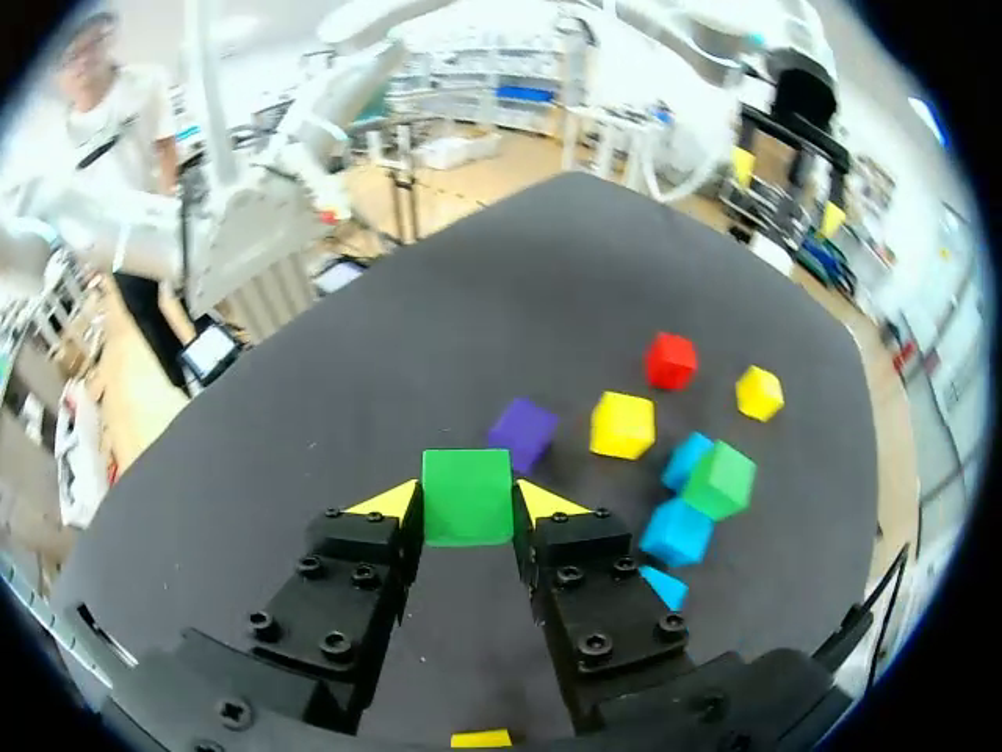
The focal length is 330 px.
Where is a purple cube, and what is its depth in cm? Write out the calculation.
Location: (523, 431)
Opposite edges: (499, 417), (543, 449)
Span in pixels = sqrt((543 - 499)**2 + (449 - 417)**2) = 54 px
True span ~ 3.1 cm
Depth = focal length * true span / span in pixels = 330 * 3.1 / 54 = 18.9 cm
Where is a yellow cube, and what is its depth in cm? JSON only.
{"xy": [620, 415], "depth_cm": 18.7}
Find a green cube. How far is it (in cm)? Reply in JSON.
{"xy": [464, 481], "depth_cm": 10.2}
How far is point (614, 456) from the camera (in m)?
0.202
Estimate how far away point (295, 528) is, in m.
0.164
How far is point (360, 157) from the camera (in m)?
3.100
